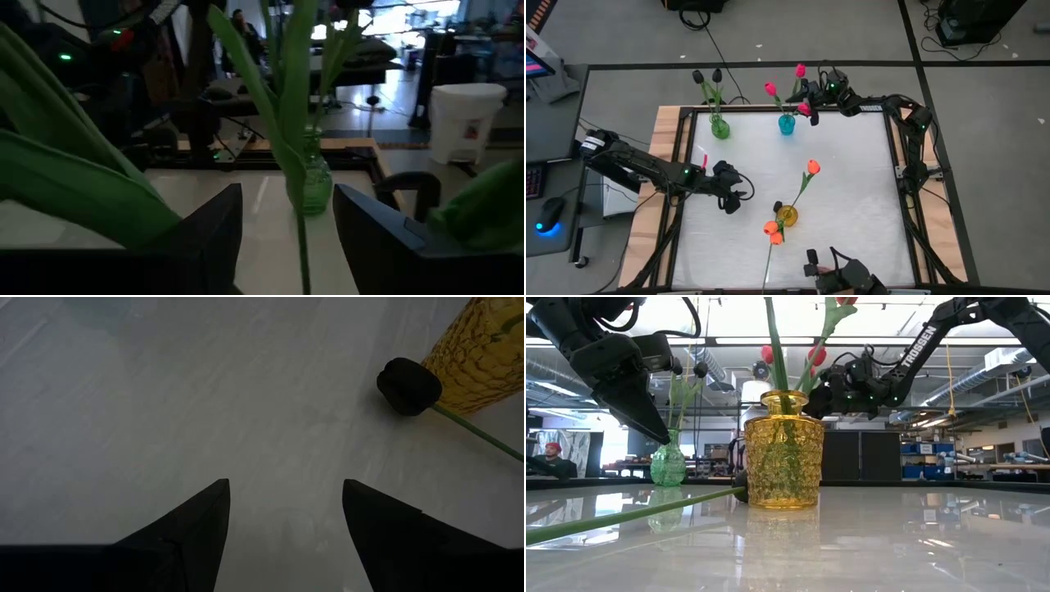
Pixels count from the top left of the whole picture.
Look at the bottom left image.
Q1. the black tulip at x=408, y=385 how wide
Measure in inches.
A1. It's about 1.7in across.

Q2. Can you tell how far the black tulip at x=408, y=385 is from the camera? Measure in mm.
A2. Maybe 186mm.

